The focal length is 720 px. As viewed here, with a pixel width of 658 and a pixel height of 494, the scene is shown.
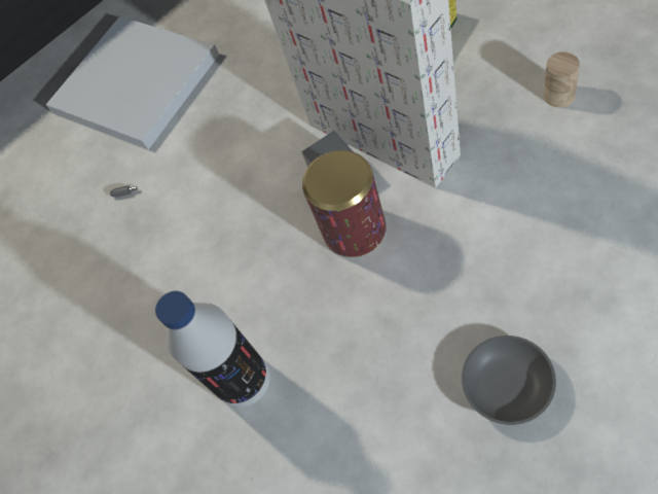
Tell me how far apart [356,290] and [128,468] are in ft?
0.984

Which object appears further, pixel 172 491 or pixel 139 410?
pixel 139 410

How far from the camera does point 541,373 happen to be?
0.698 metres

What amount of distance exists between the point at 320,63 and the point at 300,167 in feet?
0.511

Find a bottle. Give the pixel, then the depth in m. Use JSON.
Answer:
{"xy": [213, 349], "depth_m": 0.639}

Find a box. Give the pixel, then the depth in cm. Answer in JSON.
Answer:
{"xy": [134, 81], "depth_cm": 99.2}

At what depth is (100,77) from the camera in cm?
100.9

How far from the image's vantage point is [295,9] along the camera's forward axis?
71.8 cm

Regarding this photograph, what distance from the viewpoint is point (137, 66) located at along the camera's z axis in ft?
3.299

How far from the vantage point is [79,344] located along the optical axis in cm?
83.3

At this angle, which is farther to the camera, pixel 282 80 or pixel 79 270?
pixel 282 80

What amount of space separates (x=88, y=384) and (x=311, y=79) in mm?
419

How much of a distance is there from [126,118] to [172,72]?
90 mm

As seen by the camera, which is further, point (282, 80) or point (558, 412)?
point (282, 80)

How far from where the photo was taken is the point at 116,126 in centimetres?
95.9

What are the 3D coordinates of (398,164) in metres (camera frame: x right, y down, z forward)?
(0.082, -0.098, 0.847)

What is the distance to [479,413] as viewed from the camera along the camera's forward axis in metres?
0.681

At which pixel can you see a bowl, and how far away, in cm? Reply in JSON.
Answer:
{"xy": [508, 380], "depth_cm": 70.7}

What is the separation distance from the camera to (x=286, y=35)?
771 millimetres

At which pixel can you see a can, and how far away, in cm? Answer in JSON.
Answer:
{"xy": [344, 203], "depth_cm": 72.0}

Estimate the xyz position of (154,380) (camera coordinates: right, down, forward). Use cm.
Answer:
(-18.9, 14.5, 79.2)
